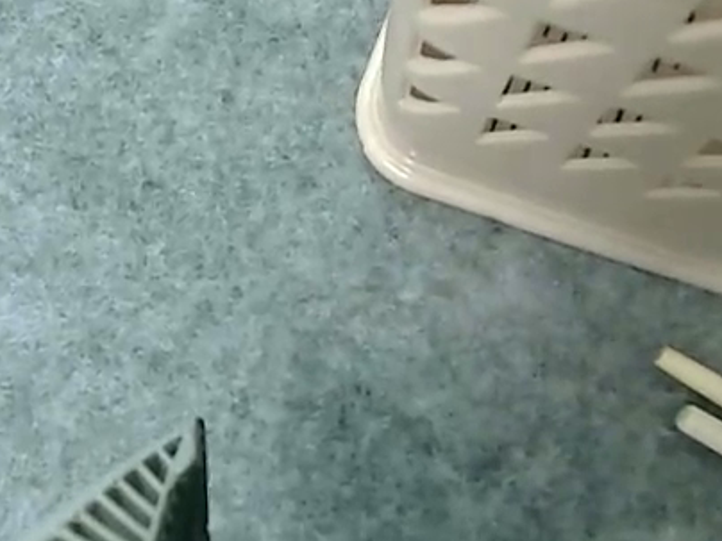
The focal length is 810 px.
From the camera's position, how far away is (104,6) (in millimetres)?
172

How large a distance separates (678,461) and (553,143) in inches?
2.65

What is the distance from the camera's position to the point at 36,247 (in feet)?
0.52

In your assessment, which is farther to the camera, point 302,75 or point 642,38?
point 302,75

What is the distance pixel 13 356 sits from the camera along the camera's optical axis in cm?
15.5

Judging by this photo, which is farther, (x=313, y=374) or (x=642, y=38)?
(x=313, y=374)

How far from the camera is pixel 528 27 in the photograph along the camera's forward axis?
10.6 cm

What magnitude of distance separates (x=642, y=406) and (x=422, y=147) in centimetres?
6.5

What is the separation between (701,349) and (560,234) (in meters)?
0.04

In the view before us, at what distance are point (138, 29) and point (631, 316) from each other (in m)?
0.12

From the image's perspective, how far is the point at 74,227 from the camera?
161mm

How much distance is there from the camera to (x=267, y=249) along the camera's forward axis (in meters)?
0.16

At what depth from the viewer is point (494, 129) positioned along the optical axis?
0.456 feet

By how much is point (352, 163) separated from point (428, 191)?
0.02 metres

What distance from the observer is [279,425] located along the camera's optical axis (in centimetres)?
15.4

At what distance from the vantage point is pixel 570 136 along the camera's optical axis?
0.13 m

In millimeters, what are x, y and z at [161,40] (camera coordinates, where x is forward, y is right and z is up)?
(171, -42, 48)

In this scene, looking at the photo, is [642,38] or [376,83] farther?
[376,83]

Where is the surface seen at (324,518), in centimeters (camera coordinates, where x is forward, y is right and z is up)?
(15.1, -0.7, -4.7)

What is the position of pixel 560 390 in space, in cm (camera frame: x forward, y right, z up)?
(15.8, 3.8, -2.3)
